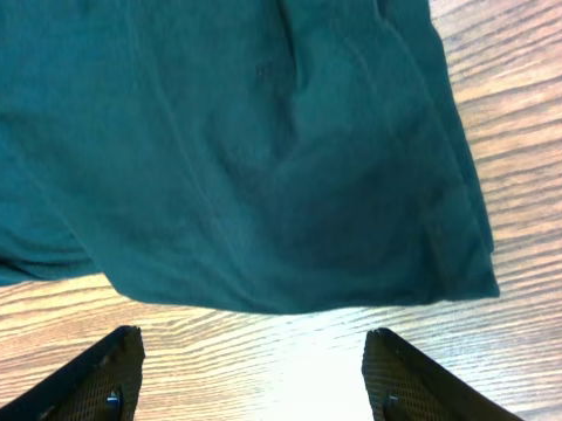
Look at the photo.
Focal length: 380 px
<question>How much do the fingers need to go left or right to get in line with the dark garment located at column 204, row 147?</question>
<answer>26 millimeters to the left</answer>
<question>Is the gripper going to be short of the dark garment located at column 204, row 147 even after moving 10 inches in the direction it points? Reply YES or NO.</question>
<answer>NO</answer>
